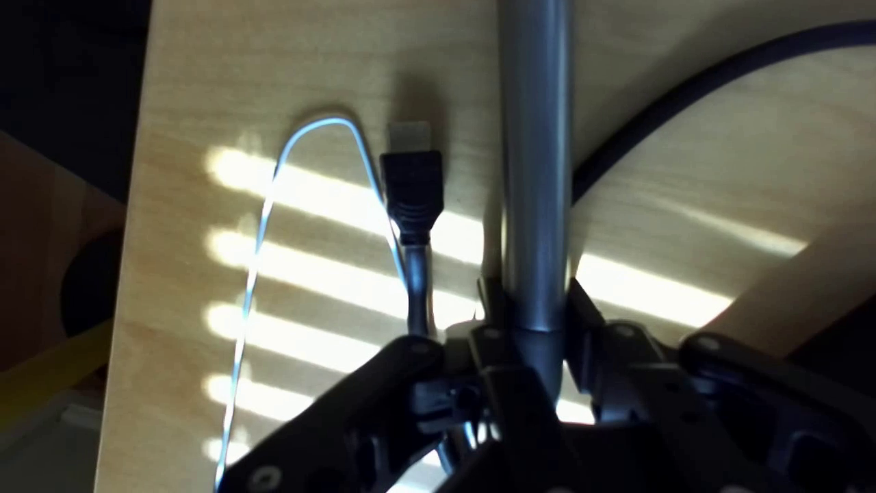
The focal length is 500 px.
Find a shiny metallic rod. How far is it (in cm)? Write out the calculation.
Position in the image: (534, 21)
Opposite edges: (503, 165), (570, 165)
Apparent span = 570 - 503 = 67 px
Actual span ≈ 1.9 cm
Depth = focal length × actual span / apparent span = 500 × 1.9 / 67 = 14.2 cm
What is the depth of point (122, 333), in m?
0.191
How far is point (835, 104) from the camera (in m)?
0.165
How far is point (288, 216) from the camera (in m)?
0.179
